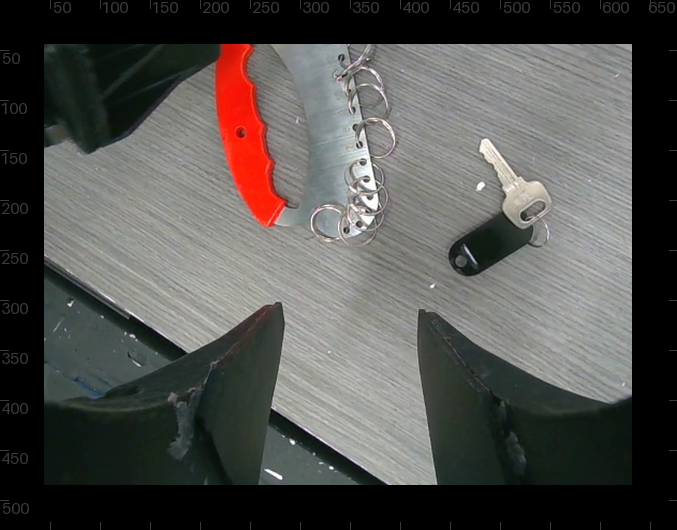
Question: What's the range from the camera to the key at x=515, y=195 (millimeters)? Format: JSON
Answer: {"answer_mm": 222}

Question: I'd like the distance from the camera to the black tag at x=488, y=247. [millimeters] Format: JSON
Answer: {"answer_mm": 226}

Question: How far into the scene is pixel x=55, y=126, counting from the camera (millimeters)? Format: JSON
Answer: {"answer_mm": 158}

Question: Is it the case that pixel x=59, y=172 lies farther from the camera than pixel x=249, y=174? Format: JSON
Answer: {"answer": true}

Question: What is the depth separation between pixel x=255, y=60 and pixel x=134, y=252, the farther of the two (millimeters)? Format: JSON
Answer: {"answer_mm": 41}

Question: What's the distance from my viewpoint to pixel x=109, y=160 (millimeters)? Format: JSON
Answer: {"answer_mm": 293}

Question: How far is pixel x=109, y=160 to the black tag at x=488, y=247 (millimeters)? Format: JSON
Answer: {"answer_mm": 255}

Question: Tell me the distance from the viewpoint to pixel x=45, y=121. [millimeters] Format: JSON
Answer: {"answer_mm": 155}

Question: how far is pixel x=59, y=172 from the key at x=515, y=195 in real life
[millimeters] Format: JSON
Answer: {"answer_mm": 307}

